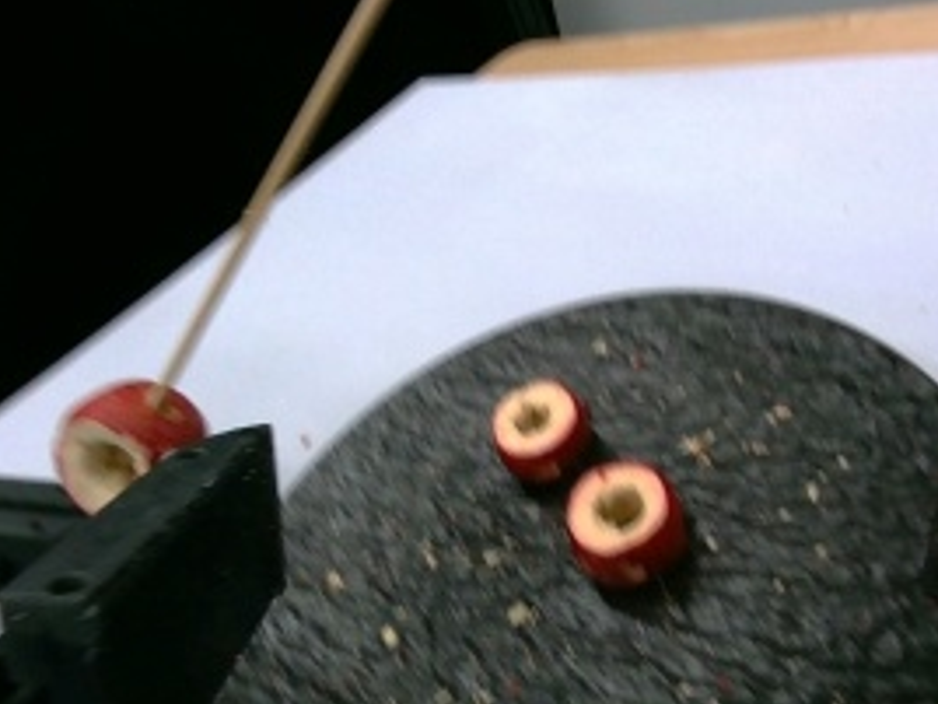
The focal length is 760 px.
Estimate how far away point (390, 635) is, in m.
0.210
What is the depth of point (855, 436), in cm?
18.8
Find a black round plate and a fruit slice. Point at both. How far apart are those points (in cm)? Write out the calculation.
Black round plate: at (456, 688), depth ≈ 19.1 cm
Fruit slice: at (120, 432), depth ≈ 16.2 cm
Offset across the image ≈ 9.5 cm
Depth offset = 19.1 − 16.2 = 2.9 cm
Distance = √(offset across the image² + depth offset²) = √(9.5² + 2.9²) = 9.9 cm
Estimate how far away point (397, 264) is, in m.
0.396
